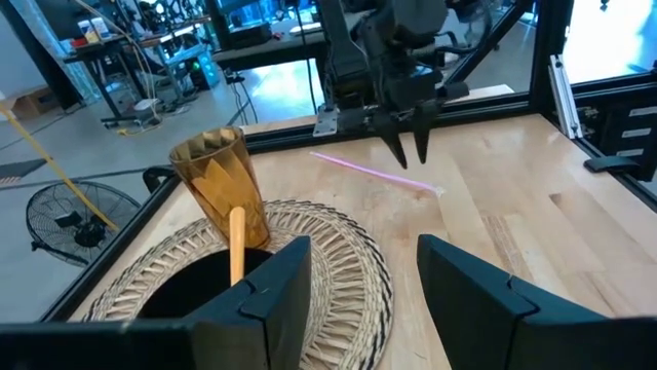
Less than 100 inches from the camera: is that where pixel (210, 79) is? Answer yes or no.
No

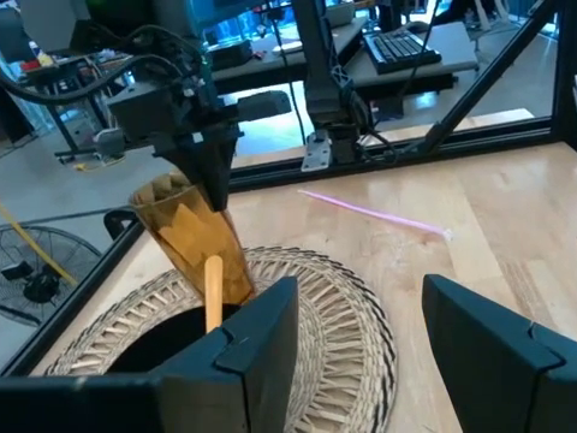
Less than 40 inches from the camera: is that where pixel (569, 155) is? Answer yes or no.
Yes

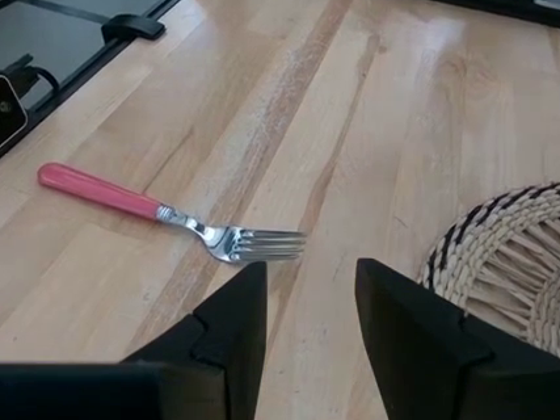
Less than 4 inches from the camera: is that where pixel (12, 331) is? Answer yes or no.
No

